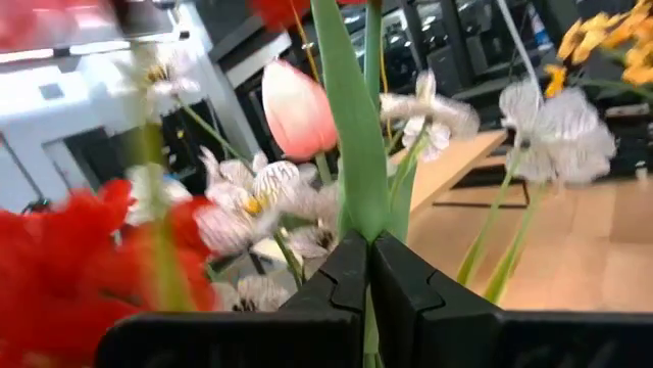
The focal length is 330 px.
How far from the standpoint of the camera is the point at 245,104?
5.029m

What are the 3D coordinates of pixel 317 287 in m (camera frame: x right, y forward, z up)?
(-0.002, 0.065, -0.020)

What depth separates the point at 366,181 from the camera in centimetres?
10.5

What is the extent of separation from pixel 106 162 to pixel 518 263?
3.653 m

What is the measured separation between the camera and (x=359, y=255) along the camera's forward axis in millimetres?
82

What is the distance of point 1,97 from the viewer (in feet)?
10.043

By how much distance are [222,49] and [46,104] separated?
6.688 feet

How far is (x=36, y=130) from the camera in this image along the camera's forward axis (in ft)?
10.471

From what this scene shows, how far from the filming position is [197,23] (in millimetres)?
4153

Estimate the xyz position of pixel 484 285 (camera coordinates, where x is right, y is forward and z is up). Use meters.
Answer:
(0.207, 0.439, -0.131)

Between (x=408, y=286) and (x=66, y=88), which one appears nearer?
(x=408, y=286)

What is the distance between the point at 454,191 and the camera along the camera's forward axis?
749 mm

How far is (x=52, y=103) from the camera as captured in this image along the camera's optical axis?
3271 mm

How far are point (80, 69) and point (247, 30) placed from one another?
1814 millimetres

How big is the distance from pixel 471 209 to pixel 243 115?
482.9 cm

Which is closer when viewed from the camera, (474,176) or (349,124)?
(349,124)

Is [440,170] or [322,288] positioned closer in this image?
[322,288]

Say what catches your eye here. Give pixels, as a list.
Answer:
- pink tulip bud (299,107)
